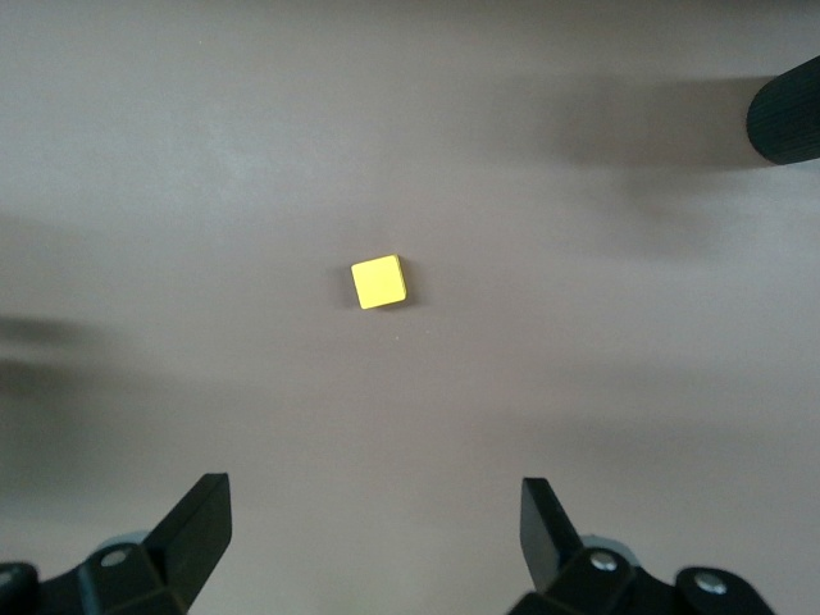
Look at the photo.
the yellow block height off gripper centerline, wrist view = up 49 millimeters
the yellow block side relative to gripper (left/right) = left
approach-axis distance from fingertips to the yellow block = 381 millimeters
